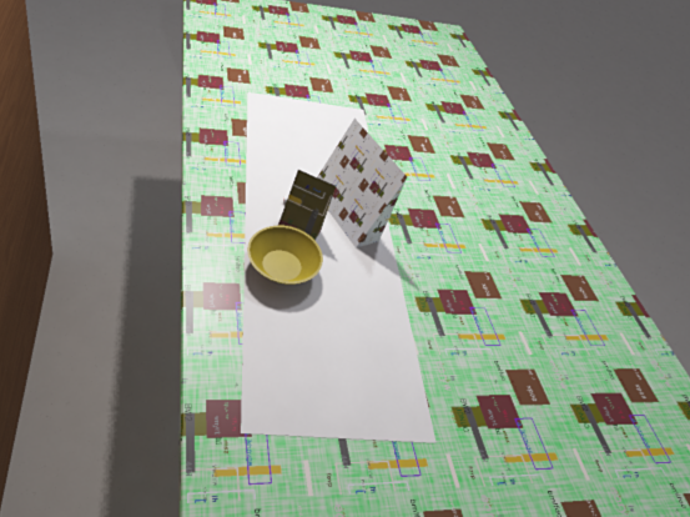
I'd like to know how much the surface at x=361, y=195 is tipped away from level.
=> approximately 71 degrees
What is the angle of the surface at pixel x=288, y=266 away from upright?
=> approximately 90 degrees
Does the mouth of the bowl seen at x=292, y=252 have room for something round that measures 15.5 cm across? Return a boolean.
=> false
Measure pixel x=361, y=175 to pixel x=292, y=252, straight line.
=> approximately 15.2 cm
